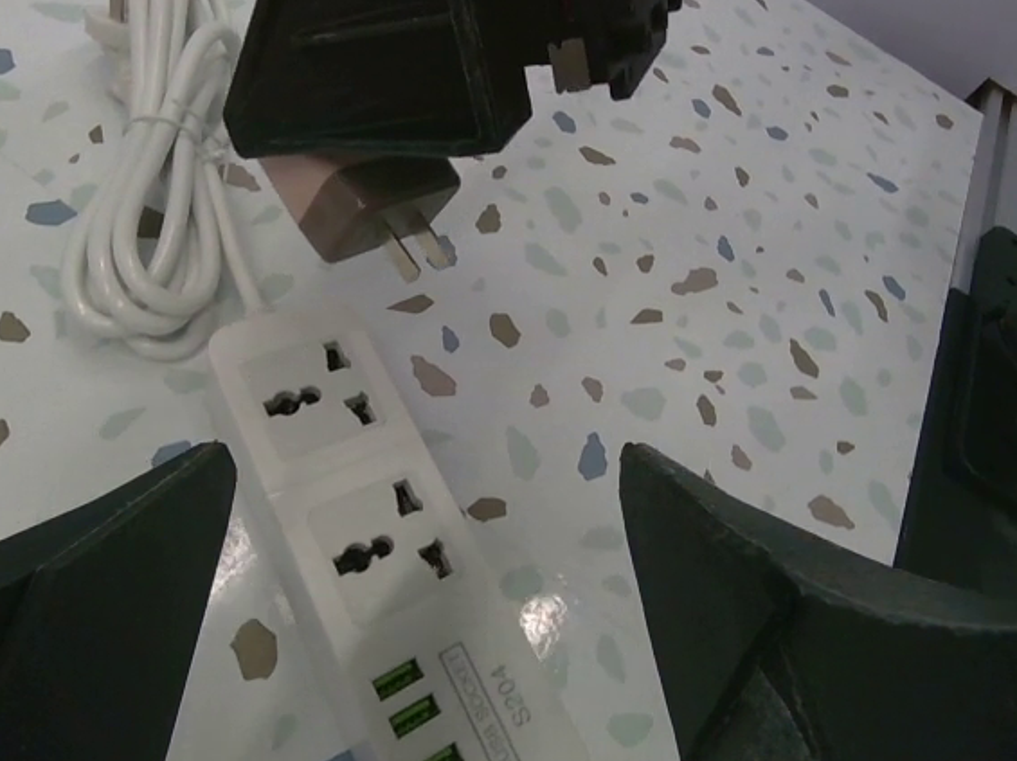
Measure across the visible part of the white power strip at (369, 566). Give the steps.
Actual span ≈ 5.3 cm
Opposite edges: (292, 606), (464, 519)
Span in the image = √((464 − 292)² + (606 − 519)²) = 193 px
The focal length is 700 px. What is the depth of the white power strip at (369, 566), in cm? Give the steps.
Depth = focal length × actual span / span in the image = 700 × 5.3 / 193 = 19.2 cm
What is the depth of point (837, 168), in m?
0.42
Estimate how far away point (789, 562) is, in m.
0.08
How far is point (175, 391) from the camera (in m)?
0.23
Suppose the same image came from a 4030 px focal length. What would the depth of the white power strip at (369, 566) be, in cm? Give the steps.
Depth = focal length × actual span / span in the image = 4030 × 5.3 / 193 = 110.7 cm
